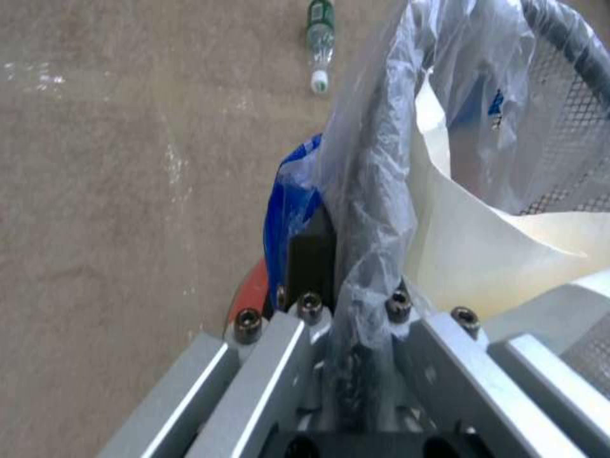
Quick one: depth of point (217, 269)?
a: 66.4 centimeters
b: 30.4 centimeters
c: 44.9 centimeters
c
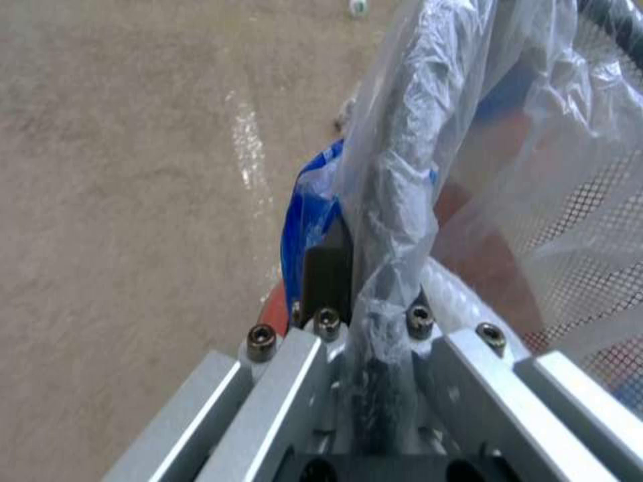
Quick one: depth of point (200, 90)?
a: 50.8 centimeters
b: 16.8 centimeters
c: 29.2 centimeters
a
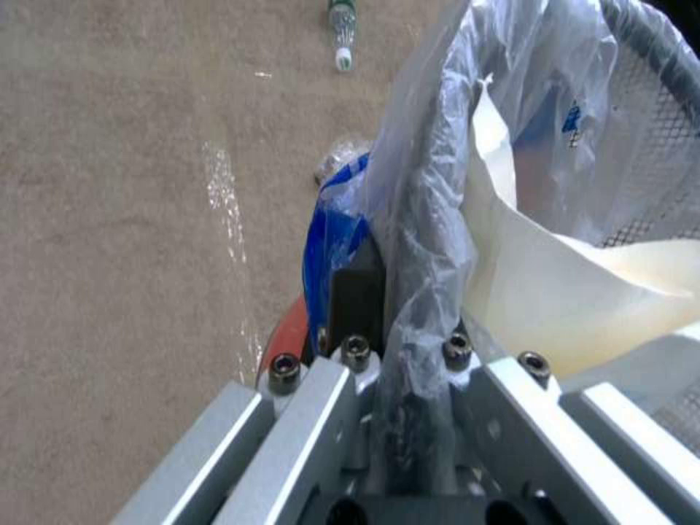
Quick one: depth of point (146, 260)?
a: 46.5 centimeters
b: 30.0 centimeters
a
